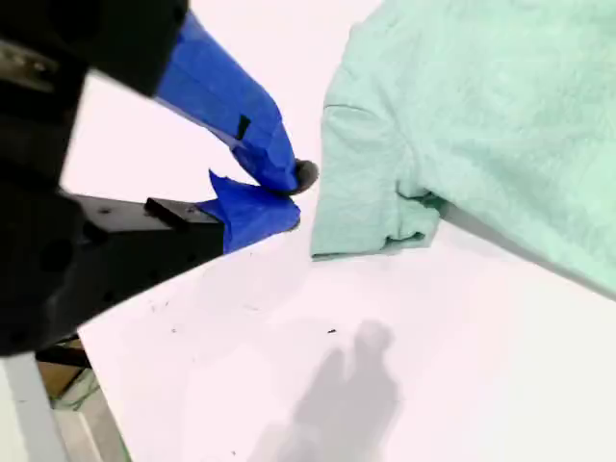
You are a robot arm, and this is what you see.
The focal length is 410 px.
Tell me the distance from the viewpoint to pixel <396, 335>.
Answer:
Roughly 0.178 m.
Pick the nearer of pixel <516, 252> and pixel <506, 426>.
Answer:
Looks like pixel <506, 426>.
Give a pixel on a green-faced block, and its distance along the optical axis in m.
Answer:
The camera can't see the green-faced block from here.
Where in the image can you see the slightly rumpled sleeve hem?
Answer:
<385, 231>
